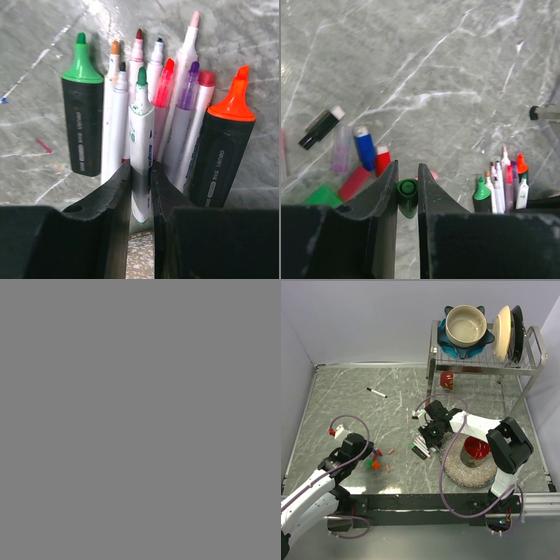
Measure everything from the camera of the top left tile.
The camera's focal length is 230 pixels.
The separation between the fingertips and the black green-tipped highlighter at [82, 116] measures 50 millimeters.
